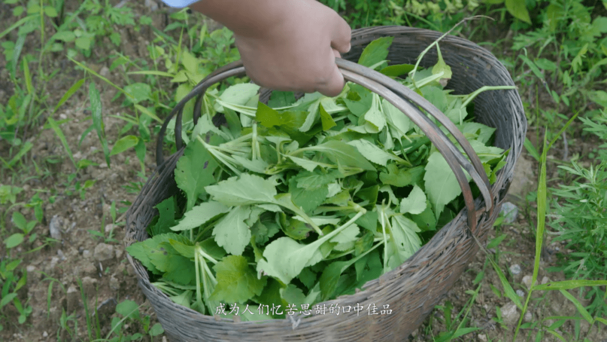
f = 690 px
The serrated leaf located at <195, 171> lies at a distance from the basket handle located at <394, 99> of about 23.9 centimeters.
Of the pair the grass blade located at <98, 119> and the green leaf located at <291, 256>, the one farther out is the grass blade.
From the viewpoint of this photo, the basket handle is 63.1 centimeters away.
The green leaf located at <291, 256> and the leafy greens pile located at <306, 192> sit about 6.8 centimeters from each other.
